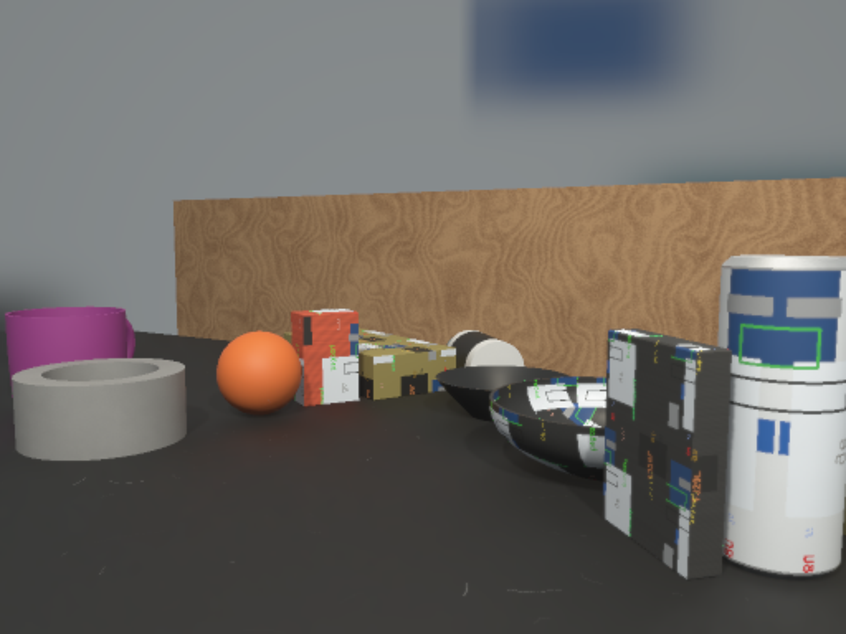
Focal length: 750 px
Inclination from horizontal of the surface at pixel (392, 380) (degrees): 90
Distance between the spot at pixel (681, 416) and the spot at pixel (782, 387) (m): 0.04
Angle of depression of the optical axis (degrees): 6
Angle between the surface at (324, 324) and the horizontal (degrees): 90
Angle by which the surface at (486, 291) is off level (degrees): 90
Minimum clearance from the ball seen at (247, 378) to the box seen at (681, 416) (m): 0.28
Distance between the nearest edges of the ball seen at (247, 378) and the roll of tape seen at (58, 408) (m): 0.03
